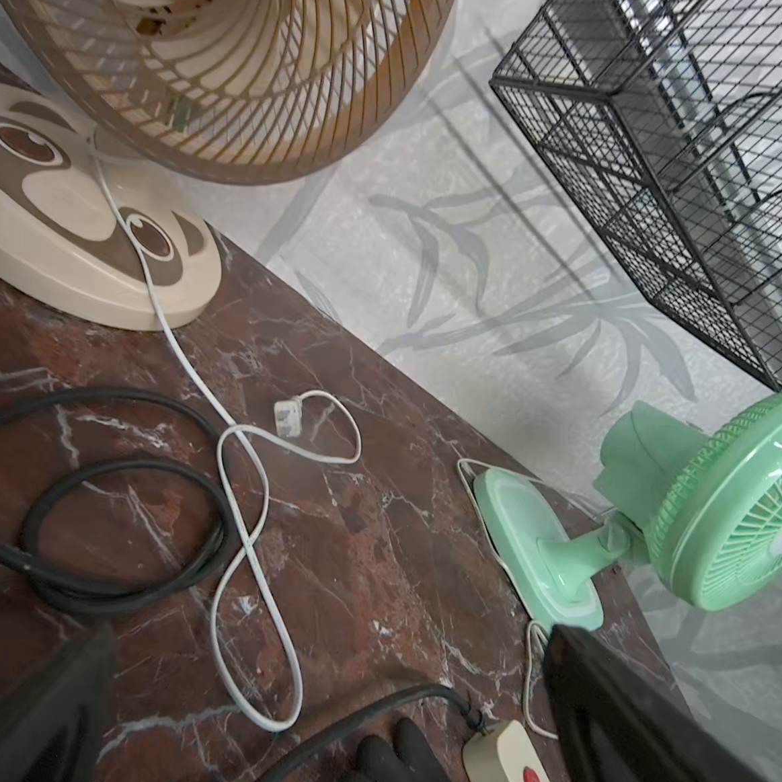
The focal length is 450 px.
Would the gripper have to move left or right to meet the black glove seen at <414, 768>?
right
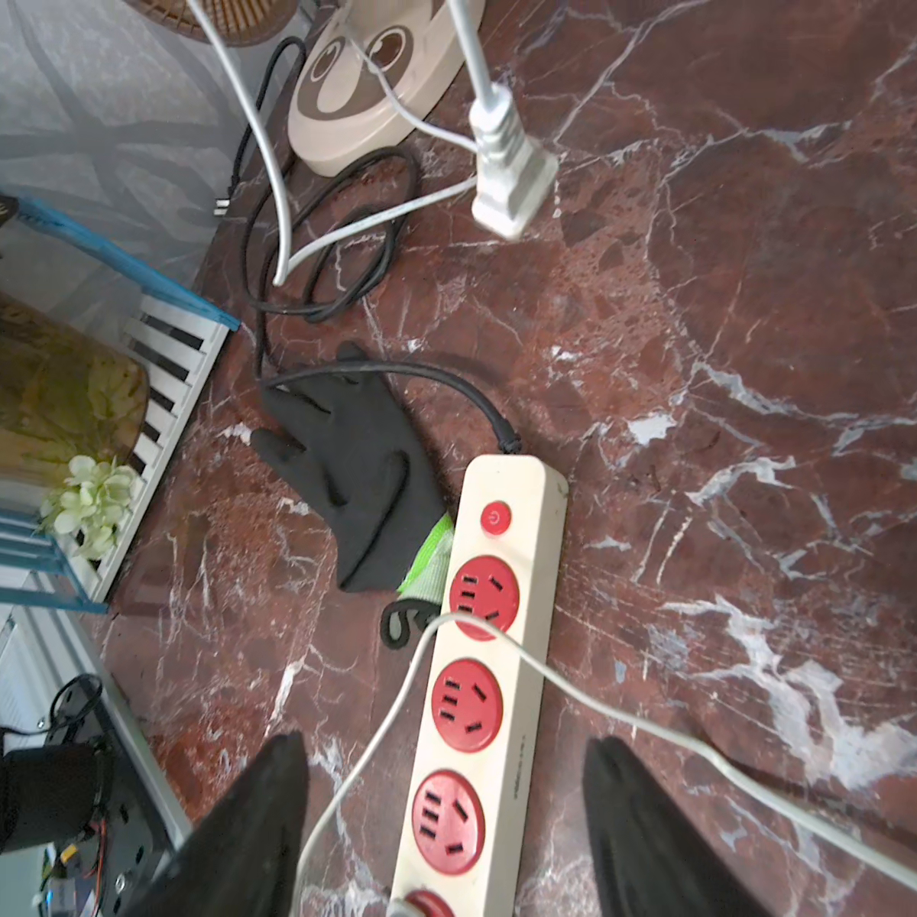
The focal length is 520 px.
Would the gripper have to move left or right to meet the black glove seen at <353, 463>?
left
